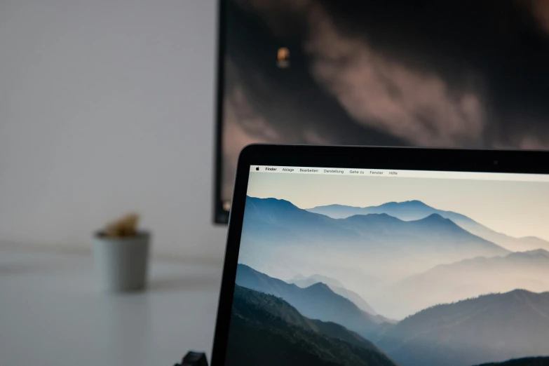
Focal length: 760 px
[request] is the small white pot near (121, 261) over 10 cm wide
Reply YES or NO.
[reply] NO
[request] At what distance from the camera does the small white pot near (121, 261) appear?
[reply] Roughly 98.8 cm.
